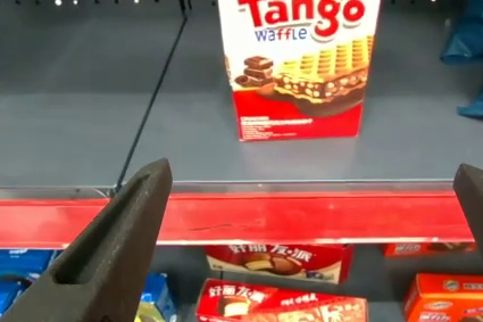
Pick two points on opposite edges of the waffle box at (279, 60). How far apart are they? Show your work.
Physical size ≈ 9.4 cm
Edge pixels: (225, 60), (369, 60)
Size in pixels = 369 - 225 = 144 px
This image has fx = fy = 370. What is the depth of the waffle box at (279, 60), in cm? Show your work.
Distance from the camera = focal length · physical size / size in pixels = 370 · 9.4 / 144 = 24.2 cm
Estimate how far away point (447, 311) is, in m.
0.55
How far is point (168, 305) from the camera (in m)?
0.54
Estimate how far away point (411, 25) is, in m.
0.42
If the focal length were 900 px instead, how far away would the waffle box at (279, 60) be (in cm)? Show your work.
Distance from the camera = focal length · physical size / size in pixels = 900 · 9.4 / 144 = 58.8 cm
